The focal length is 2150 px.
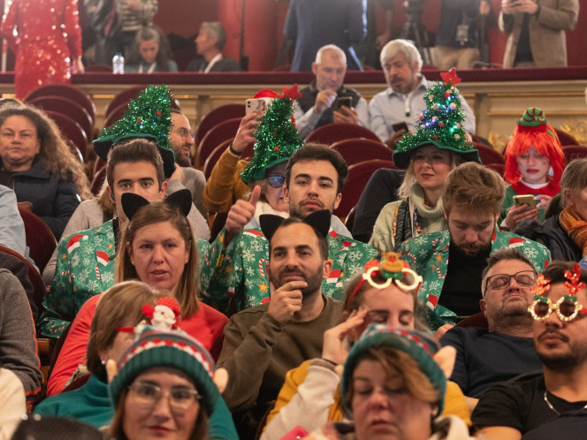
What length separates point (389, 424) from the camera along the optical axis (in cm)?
419

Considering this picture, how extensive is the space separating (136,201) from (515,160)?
294 centimetres

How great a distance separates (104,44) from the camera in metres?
20.4

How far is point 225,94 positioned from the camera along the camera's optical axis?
15582 millimetres

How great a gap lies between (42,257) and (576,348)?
3326 millimetres

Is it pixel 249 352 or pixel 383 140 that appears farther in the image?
pixel 383 140

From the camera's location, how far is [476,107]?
47.4ft

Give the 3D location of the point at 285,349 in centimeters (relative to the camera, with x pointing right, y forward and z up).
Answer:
(-2, 630, -38)

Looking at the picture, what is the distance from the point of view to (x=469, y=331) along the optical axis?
6.56 m

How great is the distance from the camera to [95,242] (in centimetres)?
743

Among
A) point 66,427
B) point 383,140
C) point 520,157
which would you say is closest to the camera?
point 66,427

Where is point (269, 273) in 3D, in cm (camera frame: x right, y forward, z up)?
(-7, 653, -16)

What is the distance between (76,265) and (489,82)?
297 inches

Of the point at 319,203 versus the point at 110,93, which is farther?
the point at 110,93

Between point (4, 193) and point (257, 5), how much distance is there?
14.7 m

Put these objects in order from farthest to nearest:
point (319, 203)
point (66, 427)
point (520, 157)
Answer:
point (520, 157) → point (319, 203) → point (66, 427)

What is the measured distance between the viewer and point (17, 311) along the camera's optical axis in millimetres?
6254

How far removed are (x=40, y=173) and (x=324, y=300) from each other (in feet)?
10.7

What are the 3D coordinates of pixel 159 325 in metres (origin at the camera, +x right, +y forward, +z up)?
(-0.31, 4.94, -0.24)

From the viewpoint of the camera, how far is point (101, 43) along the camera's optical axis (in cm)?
2045

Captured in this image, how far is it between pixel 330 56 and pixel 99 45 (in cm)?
839

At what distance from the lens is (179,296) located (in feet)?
21.8

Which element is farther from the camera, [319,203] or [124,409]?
[319,203]
